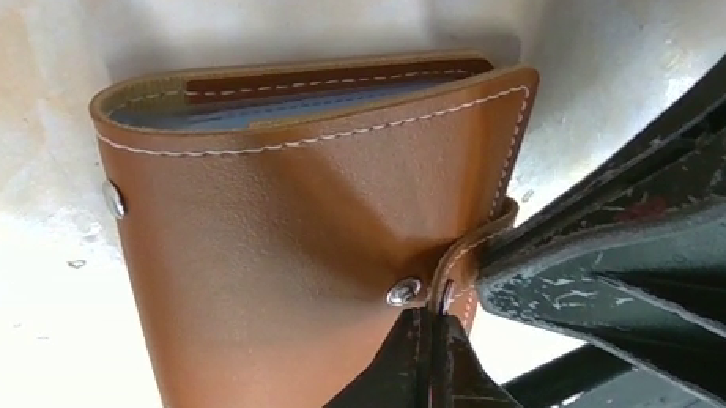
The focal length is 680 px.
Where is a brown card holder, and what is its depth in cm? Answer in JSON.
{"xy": [307, 177], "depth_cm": 11.8}
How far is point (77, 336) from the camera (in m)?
0.15
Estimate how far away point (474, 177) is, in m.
0.14
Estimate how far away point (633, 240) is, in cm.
11.3
